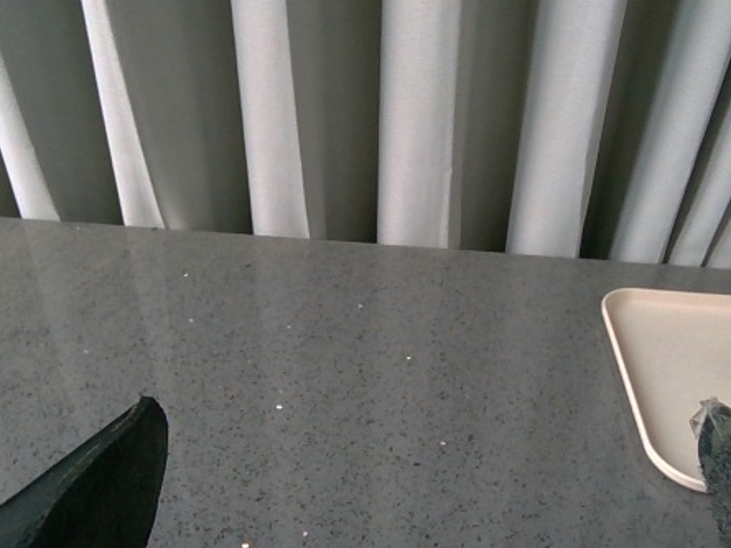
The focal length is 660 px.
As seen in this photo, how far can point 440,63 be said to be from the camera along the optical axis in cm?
55.1

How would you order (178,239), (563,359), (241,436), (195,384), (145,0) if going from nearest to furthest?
1. (241,436)
2. (195,384)
3. (563,359)
4. (145,0)
5. (178,239)

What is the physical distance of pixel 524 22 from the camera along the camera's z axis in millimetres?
563

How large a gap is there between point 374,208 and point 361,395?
0.926 ft

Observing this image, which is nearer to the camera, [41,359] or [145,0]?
[41,359]

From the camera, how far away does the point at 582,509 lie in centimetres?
38.6

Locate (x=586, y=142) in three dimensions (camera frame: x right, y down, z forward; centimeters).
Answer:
(19.8, -11.7, 58.7)

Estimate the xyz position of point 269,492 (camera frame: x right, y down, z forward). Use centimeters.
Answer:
(-5.8, 13.1, 39.1)

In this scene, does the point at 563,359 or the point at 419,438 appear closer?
the point at 419,438

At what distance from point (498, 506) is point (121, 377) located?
282mm

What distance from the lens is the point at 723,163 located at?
0.571m

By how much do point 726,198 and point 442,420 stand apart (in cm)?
35.5

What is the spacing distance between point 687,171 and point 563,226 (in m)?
0.119

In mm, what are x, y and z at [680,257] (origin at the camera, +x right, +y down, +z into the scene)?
(310, -16, 643)

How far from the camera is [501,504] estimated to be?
388mm

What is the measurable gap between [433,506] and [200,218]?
0.430 m

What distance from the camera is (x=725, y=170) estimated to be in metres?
0.575

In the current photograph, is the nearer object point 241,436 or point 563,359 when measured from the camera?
point 241,436

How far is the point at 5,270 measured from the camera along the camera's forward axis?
2.012 ft

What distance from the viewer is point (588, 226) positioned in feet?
2.223

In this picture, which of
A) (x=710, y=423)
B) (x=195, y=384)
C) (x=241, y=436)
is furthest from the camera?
(x=195, y=384)

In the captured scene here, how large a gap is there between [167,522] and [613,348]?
0.357 meters

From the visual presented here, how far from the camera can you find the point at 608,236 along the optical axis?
0.666m
